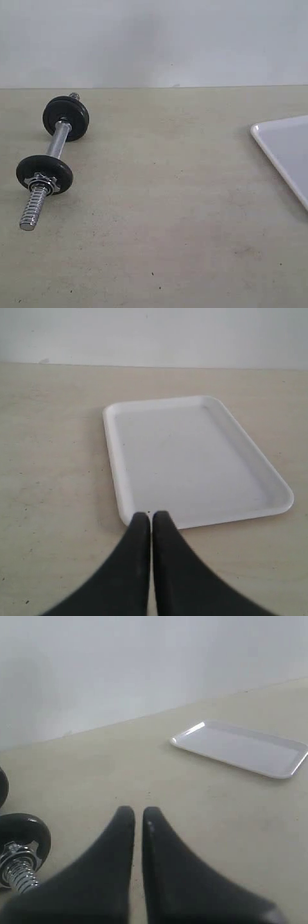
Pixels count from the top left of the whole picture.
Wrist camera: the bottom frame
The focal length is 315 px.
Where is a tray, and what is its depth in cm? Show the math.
Location: (242, 747)
Edge pixels: (179, 733), (301, 763)
Apparent span = sqrt((301 - 179)^2 + (763 - 733)^2) = 126 px
True span ≈ 23.5 cm
Depth = focal length * true span / apparent span = 315 * 23.5 / 126 = 58.8 cm
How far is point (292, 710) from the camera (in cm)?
82.0
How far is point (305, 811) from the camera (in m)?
0.431
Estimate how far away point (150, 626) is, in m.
0.653
